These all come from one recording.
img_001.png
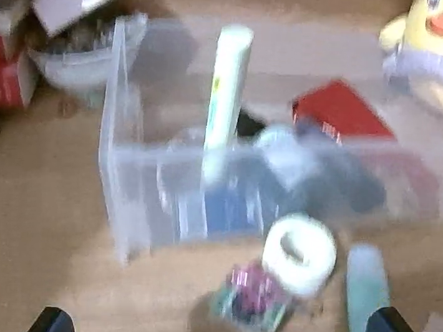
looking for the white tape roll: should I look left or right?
right

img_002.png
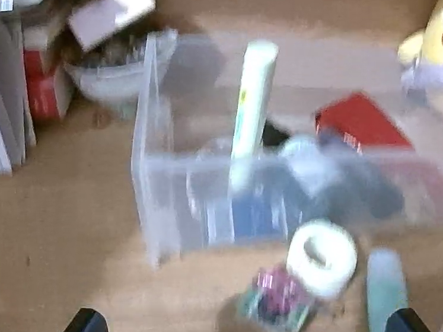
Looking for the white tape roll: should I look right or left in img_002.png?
right

